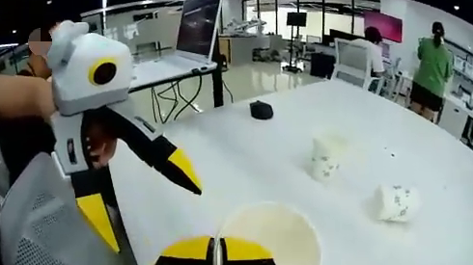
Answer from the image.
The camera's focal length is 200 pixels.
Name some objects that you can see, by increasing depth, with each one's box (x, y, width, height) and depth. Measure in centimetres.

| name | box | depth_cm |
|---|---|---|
| white paper cup | [310, 133, 38, 50] | 30.5 |
| black computer mouse | [250, 100, 23, 20] | 57.8 |
| gray mesh chair | [332, 39, 50, 55] | 161.1 |
| black monitor | [287, 13, 20, 14] | 358.5 |

